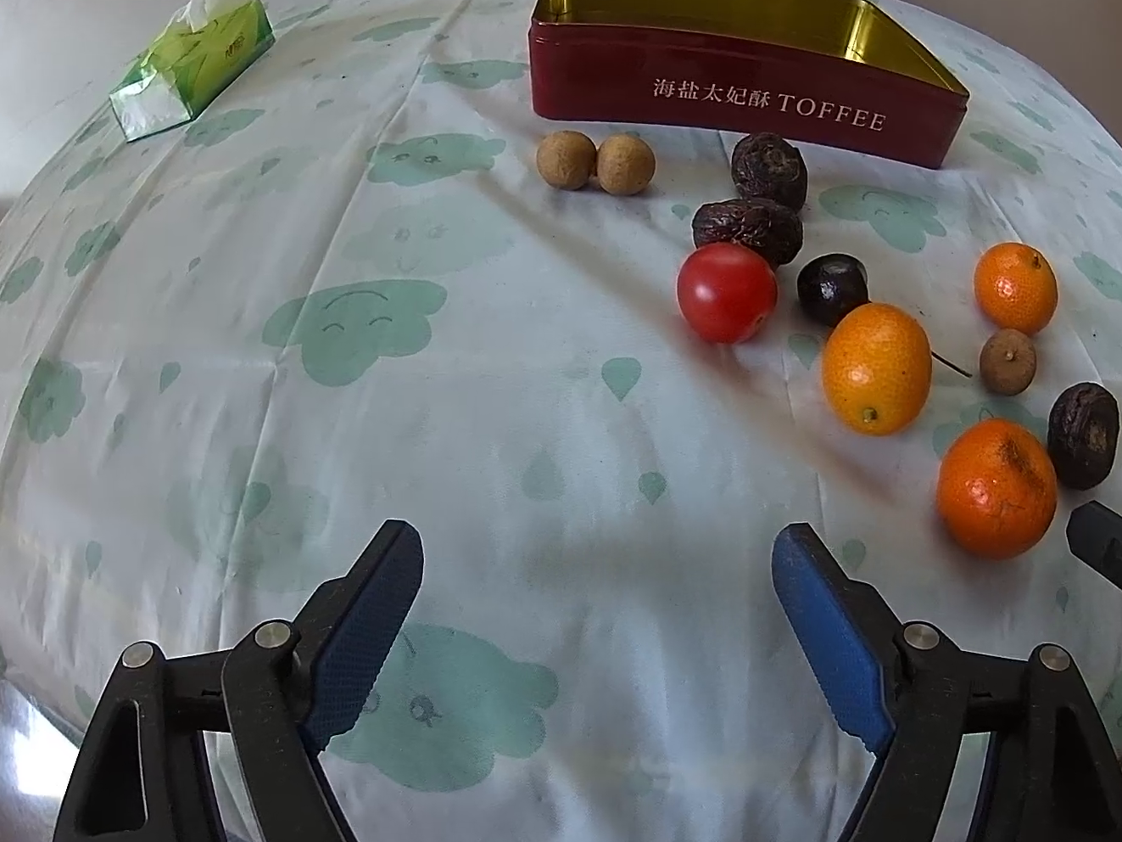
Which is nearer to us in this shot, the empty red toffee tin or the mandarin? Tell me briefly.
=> The mandarin, I think.
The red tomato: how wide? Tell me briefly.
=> 31mm, roughly.
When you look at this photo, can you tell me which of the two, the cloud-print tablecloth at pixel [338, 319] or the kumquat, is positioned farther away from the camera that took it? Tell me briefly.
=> My answer is the cloud-print tablecloth.
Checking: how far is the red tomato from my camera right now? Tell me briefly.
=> Approximately 147mm.
